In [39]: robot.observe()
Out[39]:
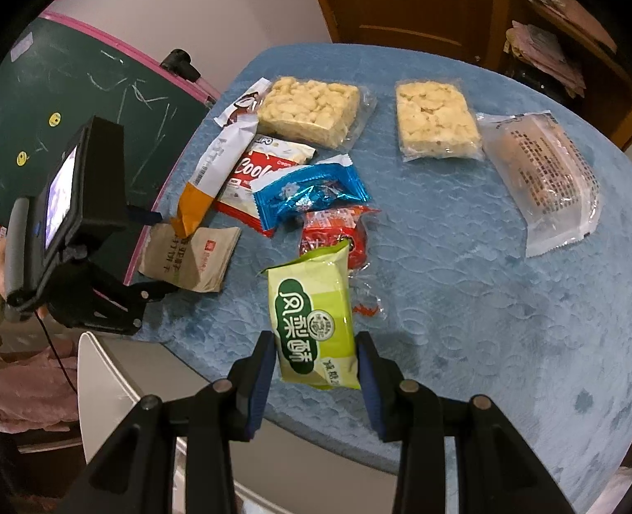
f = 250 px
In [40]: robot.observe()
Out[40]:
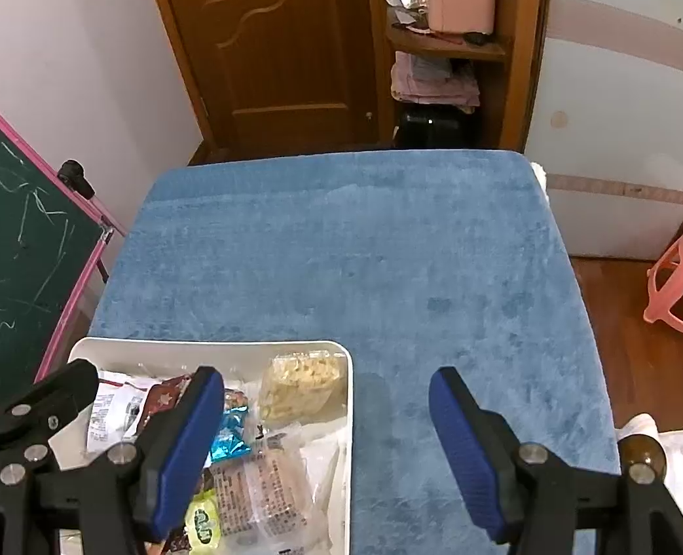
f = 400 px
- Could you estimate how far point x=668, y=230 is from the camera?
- 109.0 cm
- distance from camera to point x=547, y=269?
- 47.8 cm
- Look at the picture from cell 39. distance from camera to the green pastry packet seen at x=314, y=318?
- 10.7 cm
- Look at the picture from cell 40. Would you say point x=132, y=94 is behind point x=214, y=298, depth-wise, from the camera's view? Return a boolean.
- true
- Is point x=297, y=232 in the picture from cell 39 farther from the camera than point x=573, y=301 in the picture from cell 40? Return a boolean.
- false
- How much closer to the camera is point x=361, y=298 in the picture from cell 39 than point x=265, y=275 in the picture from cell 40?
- 35.6 cm
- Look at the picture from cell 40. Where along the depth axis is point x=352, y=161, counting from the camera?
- 64.2 cm
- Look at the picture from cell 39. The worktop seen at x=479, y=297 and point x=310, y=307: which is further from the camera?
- the worktop seen at x=479, y=297
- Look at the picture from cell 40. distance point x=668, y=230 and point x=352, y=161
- 125.8 cm
